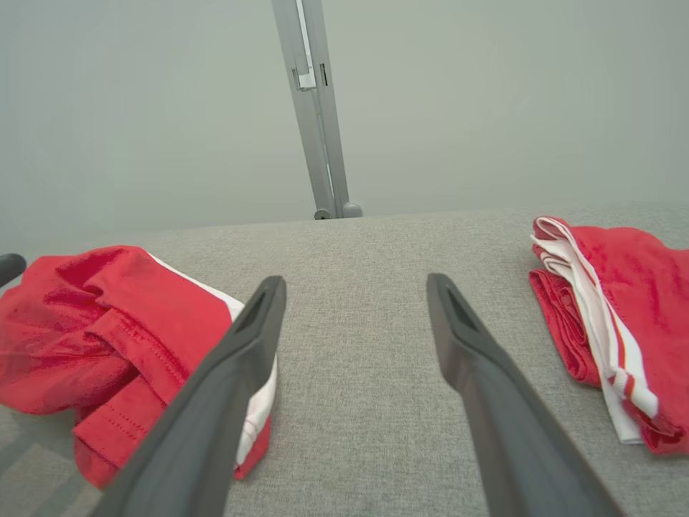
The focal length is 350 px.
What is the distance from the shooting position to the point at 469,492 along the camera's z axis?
0.160 m

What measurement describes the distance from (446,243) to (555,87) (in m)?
0.397

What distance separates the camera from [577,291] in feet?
0.708

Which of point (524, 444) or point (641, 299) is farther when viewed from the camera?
point (641, 299)

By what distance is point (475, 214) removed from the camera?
36.1 centimetres

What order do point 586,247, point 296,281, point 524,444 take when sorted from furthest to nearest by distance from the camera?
point 296,281
point 586,247
point 524,444

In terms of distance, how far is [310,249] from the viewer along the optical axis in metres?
0.340

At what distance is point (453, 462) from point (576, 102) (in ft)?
1.927

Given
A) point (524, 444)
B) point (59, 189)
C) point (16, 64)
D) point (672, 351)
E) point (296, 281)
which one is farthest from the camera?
point (59, 189)

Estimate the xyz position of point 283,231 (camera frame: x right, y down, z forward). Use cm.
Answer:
(-6.4, -2.8, 37.9)

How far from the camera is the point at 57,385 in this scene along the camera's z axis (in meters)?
0.187

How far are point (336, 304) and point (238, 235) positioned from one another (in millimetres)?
175

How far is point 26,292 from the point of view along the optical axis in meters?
0.214

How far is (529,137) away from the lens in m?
0.576

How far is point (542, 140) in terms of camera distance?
1.887 ft

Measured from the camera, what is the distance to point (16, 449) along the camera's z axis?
0.657 ft

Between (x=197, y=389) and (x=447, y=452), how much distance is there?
150 mm

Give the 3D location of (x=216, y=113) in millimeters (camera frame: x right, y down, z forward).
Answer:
(-224, -253, 617)

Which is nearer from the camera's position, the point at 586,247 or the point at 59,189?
the point at 586,247

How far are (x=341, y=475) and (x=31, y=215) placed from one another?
96.7 centimetres

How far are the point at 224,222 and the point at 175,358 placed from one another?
58.2cm

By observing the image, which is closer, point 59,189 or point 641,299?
point 641,299

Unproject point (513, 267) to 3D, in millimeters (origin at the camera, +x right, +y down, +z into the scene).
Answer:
(135, 8, 282)
